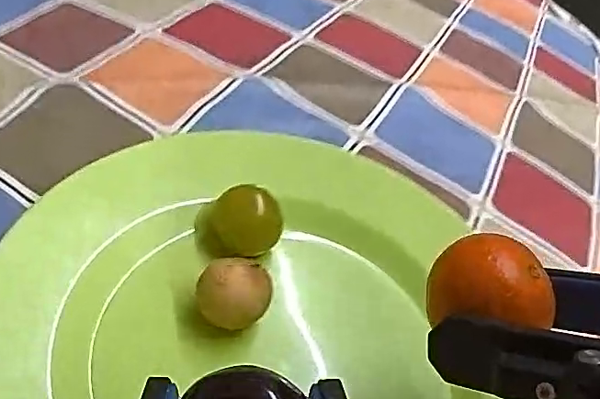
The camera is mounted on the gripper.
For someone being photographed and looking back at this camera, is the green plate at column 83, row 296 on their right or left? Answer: right
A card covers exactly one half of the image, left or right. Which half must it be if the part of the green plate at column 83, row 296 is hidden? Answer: left
